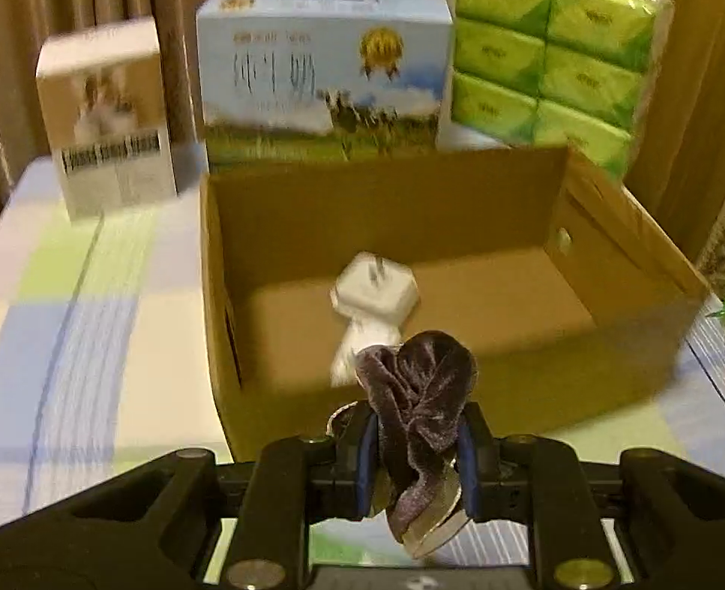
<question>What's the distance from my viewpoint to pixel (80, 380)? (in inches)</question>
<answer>It's about 16.9 in away.</answer>
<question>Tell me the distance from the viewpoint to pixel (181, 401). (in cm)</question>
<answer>Looks like 42.3 cm.</answer>
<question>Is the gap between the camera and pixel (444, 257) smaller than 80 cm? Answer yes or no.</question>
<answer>Yes.</answer>
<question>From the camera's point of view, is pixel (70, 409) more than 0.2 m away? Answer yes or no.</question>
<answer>Yes.</answer>
